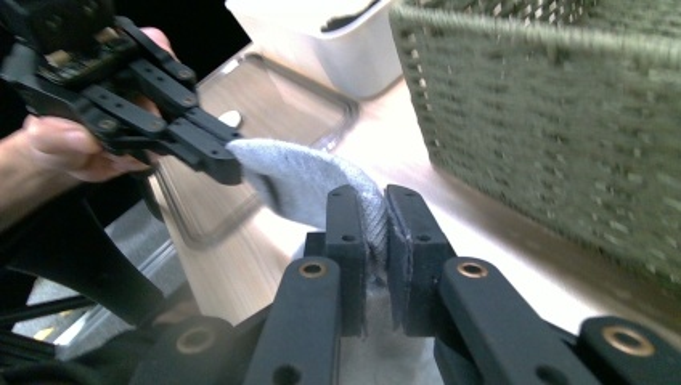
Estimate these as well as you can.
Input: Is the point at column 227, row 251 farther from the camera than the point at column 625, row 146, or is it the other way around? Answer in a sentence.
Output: I'd go with the point at column 227, row 251.
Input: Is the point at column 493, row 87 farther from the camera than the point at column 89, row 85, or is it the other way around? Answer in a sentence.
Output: I'd go with the point at column 89, row 85.
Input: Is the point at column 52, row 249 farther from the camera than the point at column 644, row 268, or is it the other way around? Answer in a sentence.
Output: I'd go with the point at column 52, row 249.
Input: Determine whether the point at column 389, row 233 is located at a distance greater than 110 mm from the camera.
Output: No
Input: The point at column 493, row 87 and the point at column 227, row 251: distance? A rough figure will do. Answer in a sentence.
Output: It's about 231 mm.
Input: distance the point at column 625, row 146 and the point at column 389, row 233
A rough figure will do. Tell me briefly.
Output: Around 100 mm, point to point.
